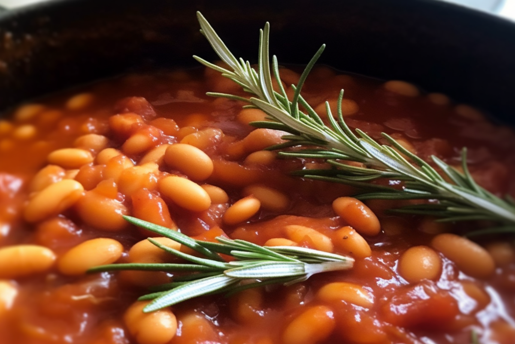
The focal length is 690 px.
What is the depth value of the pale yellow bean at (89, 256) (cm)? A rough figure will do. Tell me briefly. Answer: 15 cm or so.
